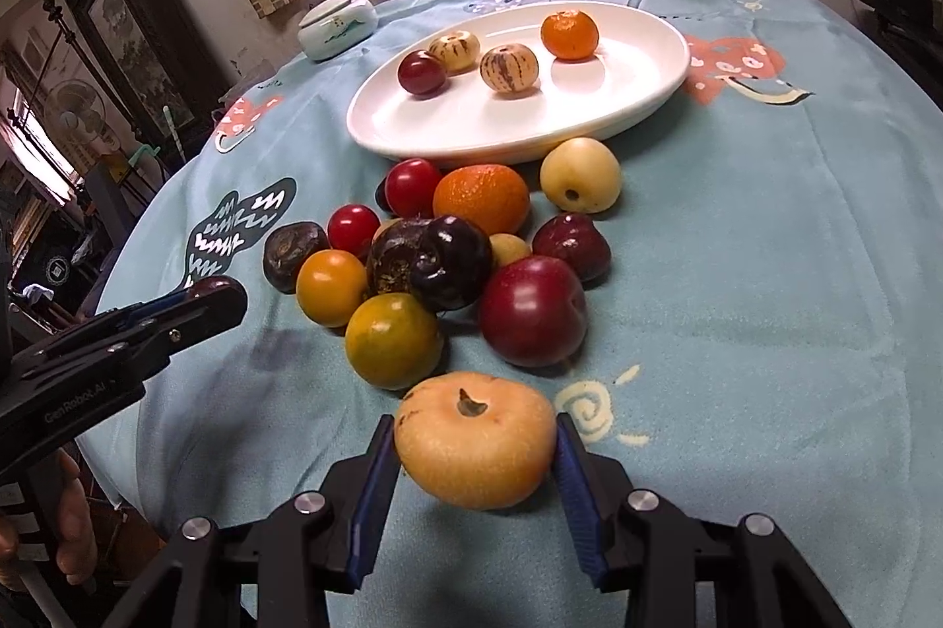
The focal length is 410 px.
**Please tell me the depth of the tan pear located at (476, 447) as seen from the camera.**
96mm.

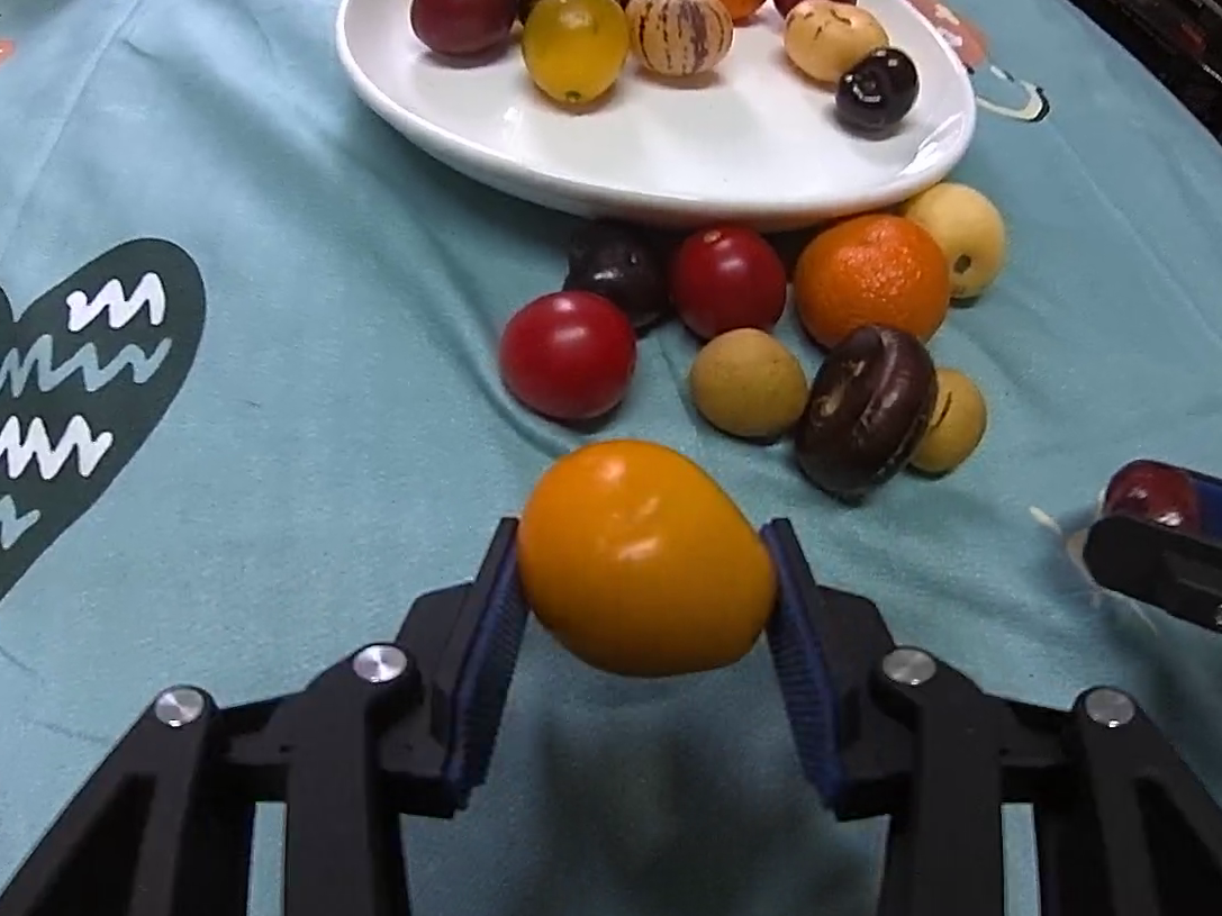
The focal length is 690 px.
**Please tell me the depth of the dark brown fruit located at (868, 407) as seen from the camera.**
145mm.

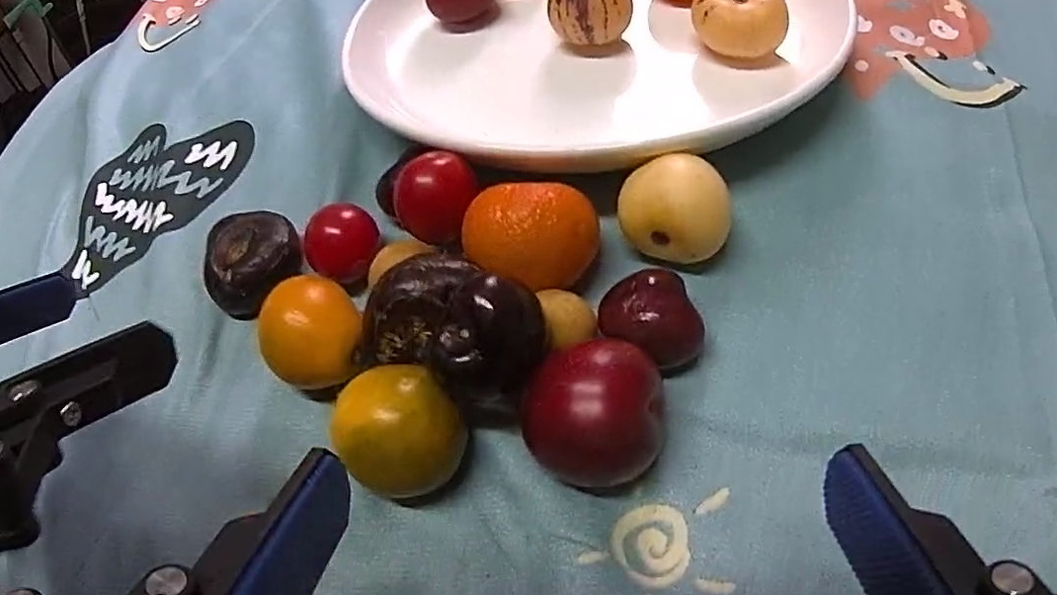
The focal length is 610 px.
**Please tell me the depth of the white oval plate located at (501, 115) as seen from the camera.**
265mm.

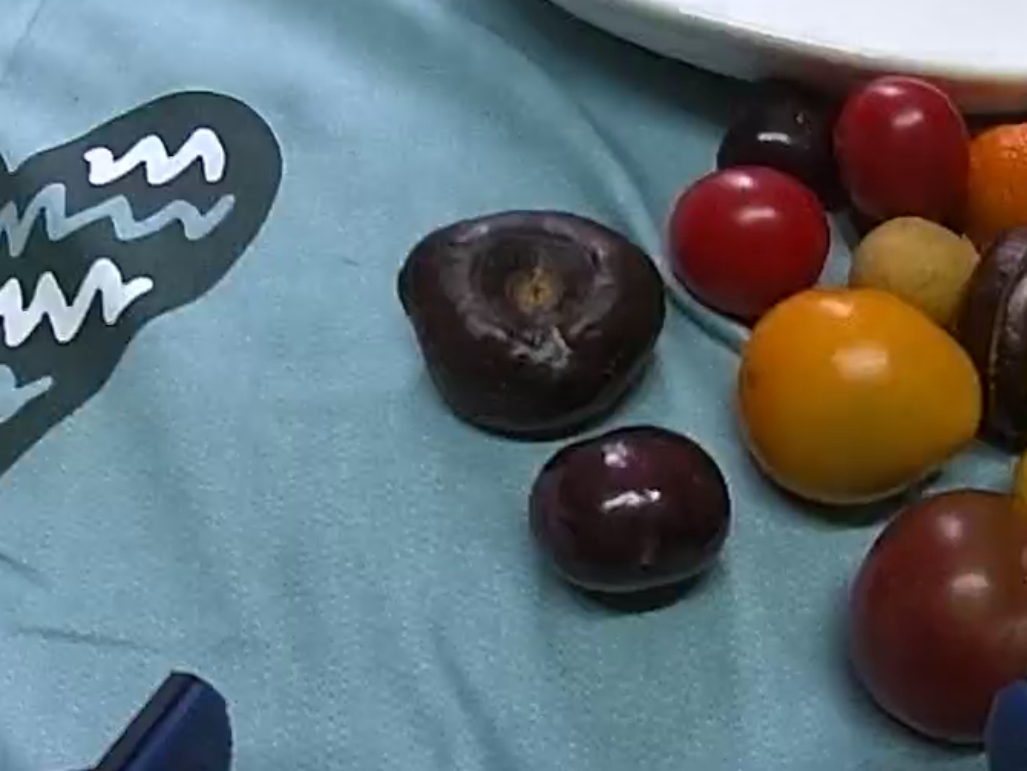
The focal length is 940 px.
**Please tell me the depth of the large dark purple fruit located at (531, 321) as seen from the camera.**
168mm.

